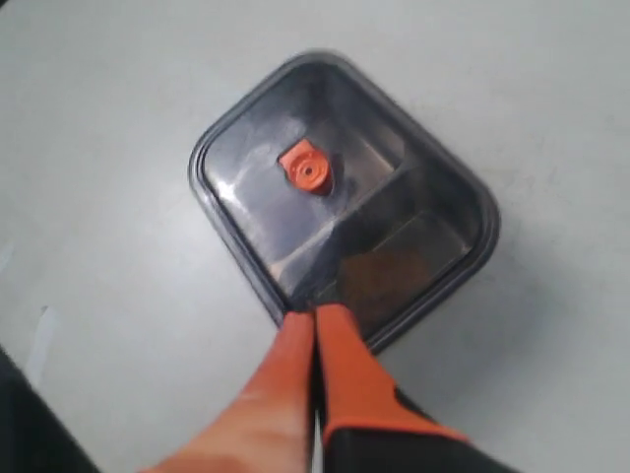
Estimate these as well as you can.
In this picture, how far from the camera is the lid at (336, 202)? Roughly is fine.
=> about 361 mm
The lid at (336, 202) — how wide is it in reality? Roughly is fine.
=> about 156 mm
